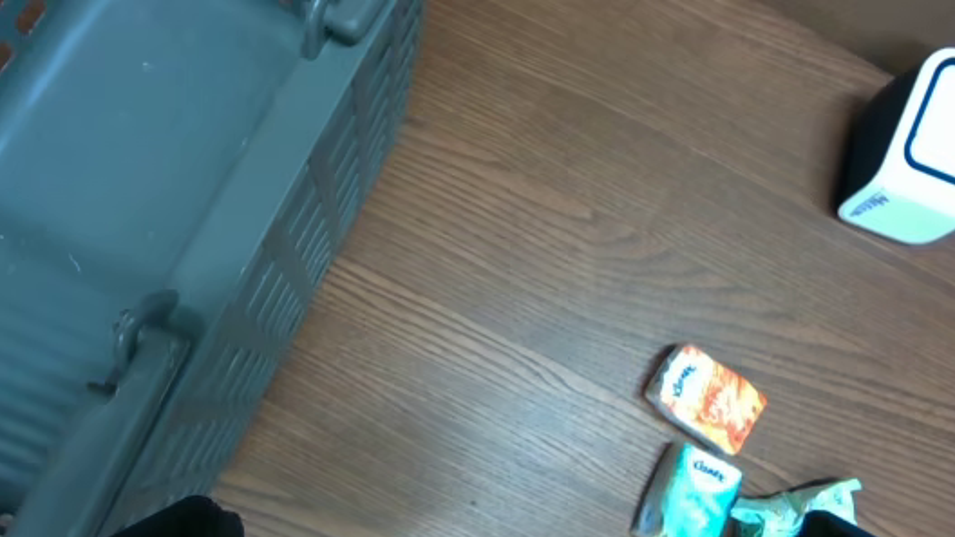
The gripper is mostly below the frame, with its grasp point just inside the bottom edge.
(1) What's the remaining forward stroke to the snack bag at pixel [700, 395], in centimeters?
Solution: Looks like 28.7cm.
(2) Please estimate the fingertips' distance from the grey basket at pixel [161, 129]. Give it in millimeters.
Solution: About 416mm from the grey basket at pixel [161, 129].
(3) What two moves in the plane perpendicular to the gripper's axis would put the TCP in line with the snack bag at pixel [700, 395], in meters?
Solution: Go 0.135m right and 0.157m down.
